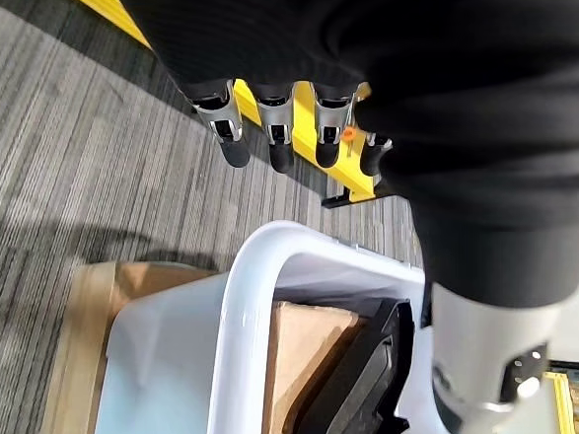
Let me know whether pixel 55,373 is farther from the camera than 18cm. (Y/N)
Y
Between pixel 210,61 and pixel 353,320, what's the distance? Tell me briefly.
Roughly 33.3cm.
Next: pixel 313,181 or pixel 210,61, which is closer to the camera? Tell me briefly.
Pixel 210,61 sits closer.
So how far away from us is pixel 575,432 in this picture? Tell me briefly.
I'd say 123.3cm.
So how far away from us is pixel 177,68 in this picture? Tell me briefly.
About 8.9cm.
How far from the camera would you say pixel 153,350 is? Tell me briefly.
I'd say 29.1cm.
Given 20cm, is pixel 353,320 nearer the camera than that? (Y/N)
N
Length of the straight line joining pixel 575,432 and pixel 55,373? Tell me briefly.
I'd say 191.1cm.
